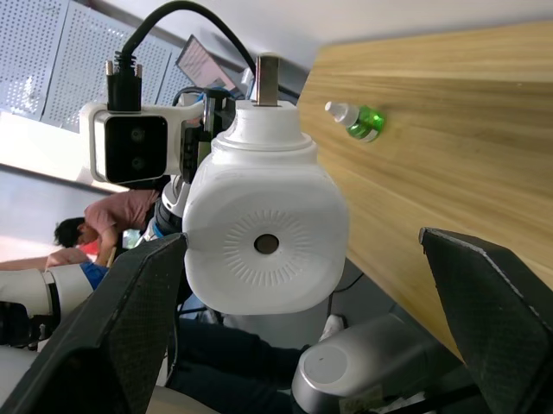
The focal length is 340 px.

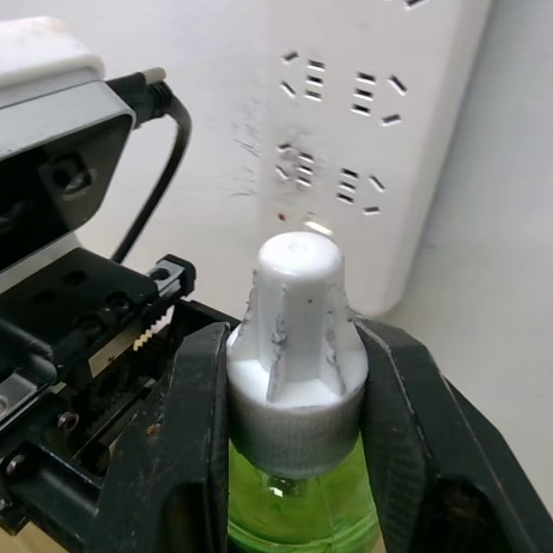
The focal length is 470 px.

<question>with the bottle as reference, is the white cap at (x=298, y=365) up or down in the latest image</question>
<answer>Up</answer>
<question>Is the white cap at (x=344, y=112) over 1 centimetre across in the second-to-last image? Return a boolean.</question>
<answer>True</answer>
